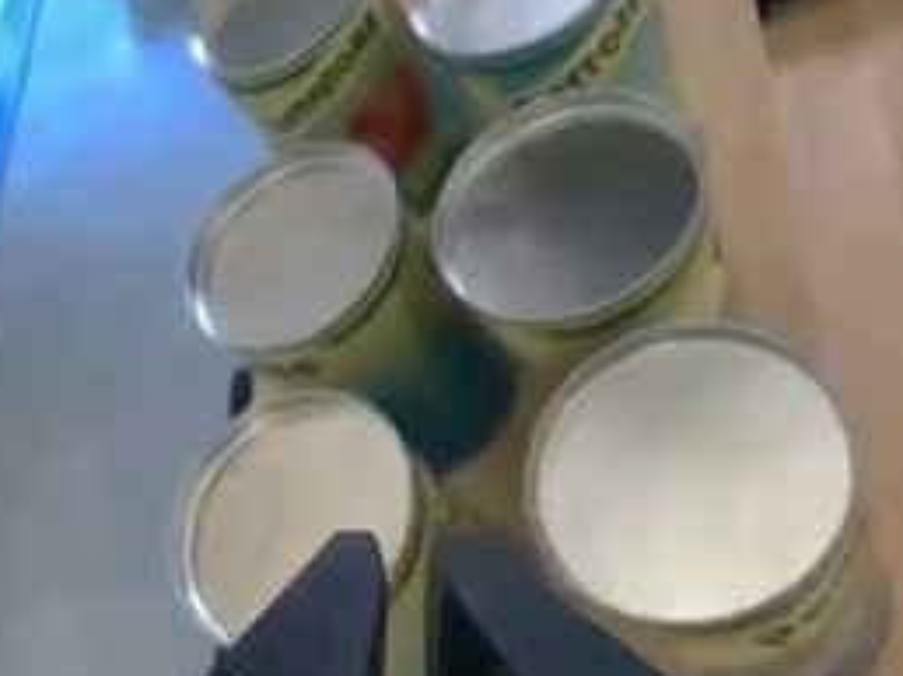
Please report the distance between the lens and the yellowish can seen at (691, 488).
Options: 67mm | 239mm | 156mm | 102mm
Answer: 239mm
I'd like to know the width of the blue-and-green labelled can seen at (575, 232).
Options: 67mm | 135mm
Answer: 67mm
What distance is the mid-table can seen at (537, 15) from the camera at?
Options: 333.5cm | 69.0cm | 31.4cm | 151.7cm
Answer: 31.4cm
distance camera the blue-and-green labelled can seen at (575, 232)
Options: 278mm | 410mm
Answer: 278mm
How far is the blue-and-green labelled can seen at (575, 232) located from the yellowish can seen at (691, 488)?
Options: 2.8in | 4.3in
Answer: 2.8in
